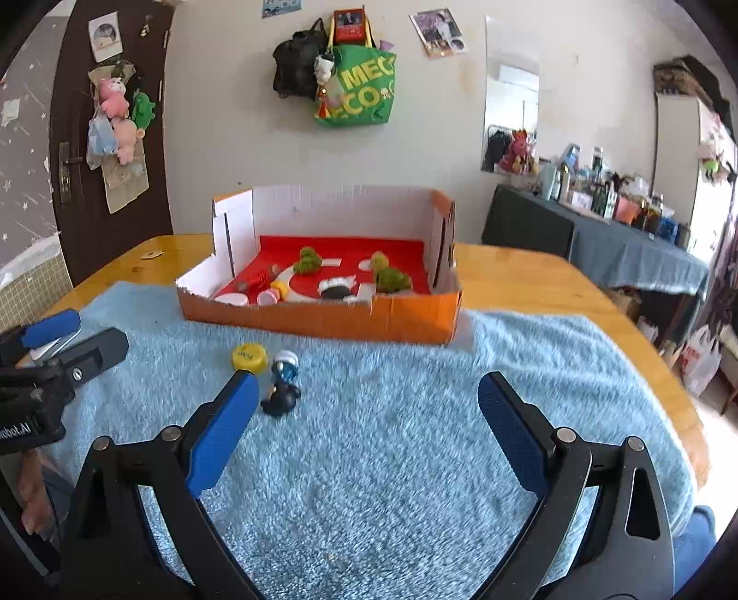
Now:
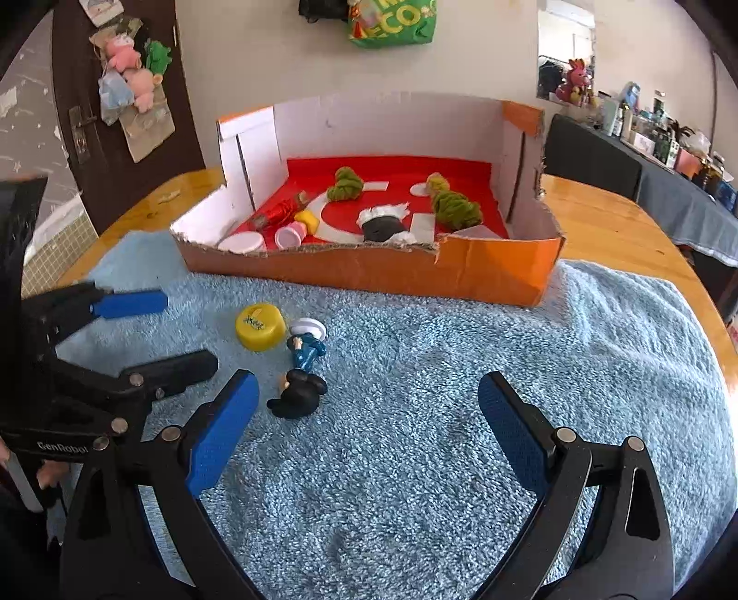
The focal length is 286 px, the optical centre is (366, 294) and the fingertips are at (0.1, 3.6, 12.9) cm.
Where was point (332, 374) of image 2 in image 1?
[303, 388]
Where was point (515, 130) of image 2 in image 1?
[439, 215]
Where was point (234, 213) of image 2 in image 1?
[219, 278]
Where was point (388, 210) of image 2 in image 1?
[340, 281]
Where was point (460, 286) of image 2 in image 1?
[389, 331]
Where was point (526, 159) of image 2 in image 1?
[445, 238]
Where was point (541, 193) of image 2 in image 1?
[453, 263]
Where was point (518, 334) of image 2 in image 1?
[433, 360]
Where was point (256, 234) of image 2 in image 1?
[242, 295]
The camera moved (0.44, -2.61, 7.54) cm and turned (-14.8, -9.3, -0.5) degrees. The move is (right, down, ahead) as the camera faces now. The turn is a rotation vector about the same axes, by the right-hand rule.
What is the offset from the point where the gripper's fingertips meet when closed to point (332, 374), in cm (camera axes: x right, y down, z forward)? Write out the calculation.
Same point in image 1: (303, 388)
Lens distortion: too large to triangulate
Estimated depth ≈ 14.4 cm
Right of the camera ≈ -1.8 cm
Down from the camera ≈ 4.2 cm
From the fingertips = (right, down, depth) - fingertips = (-1.8, 4.2, 14.4) - (0.1, 3.6, 12.9) = (-1.9, 0.6, 1.5) cm
Between the fingers? maybe
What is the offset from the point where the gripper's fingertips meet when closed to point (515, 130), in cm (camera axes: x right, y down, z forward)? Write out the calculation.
Same point in image 1: (439, 215)
Lens distortion: too large to triangulate
Estimated depth ≈ 20.3 cm
Right of the camera ≈ 13.6 cm
Down from the camera ≈ -14.9 cm
From the fingertips = (right, down, depth) - fingertips = (13.6, -14.9, 20.3) - (0.1, 3.6, 12.9) = (13.5, -18.5, 7.4) cm
Between the fingers? no
